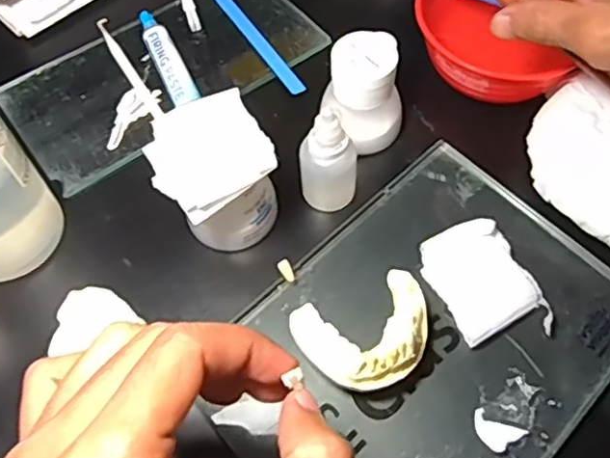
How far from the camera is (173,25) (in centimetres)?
43.3

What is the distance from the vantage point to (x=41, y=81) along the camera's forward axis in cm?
41.8

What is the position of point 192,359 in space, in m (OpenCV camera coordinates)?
(-0.033, 0.038, 0.199)

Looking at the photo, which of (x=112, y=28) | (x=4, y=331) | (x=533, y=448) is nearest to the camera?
(x=533, y=448)

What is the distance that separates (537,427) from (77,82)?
13.24 inches

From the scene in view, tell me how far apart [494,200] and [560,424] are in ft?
0.41

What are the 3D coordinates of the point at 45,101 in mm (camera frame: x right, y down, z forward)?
(-165, -82, 409)

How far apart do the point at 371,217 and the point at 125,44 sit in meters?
0.21

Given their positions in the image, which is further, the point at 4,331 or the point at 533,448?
the point at 4,331

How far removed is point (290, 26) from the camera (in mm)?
437

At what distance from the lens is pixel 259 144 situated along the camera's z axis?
12.35 inches

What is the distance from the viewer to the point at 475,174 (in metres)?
0.37

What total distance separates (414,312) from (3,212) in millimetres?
209

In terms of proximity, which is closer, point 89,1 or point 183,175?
point 183,175

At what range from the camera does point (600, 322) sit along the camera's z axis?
32.8cm

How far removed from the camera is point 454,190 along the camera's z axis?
0.37 m

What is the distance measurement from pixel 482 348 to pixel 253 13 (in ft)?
0.89

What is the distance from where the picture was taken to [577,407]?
30.8cm

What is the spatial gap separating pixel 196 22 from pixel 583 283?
0.30m

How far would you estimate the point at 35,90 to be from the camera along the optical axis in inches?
16.30

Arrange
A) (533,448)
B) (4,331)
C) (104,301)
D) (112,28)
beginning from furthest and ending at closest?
(112,28)
(4,331)
(104,301)
(533,448)

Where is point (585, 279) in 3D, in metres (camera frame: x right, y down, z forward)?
(0.150, 0.026, 0.340)
